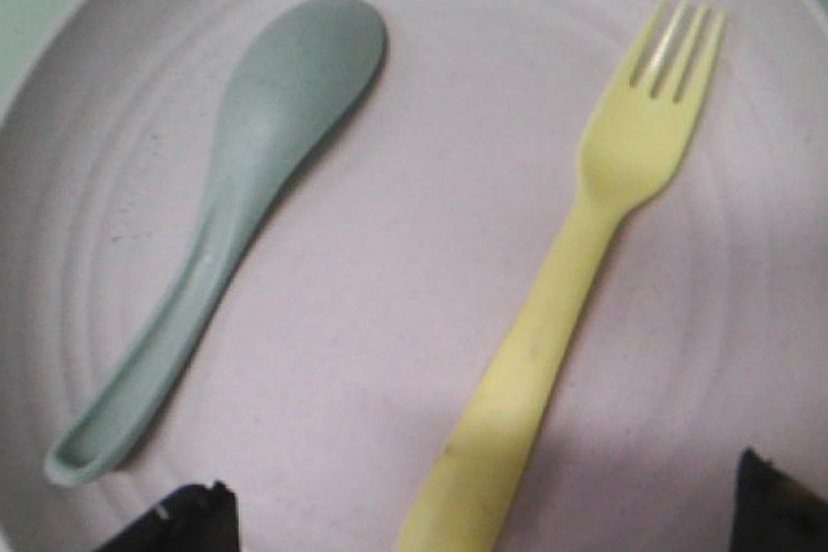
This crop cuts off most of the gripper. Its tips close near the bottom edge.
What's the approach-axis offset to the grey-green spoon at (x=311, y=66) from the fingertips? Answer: 12.7 cm.
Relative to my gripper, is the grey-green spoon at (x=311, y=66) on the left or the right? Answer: Left.
